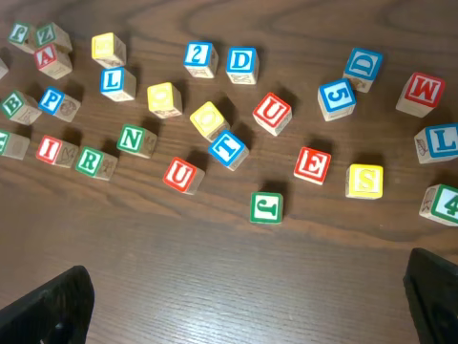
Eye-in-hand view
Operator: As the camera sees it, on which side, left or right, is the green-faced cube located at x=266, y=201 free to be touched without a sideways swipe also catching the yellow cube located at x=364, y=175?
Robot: left
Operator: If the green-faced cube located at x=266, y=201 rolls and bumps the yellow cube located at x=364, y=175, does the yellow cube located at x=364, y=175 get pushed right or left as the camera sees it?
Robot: right
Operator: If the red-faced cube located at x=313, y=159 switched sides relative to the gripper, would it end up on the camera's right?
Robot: no
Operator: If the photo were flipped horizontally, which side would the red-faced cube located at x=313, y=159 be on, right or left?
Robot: left
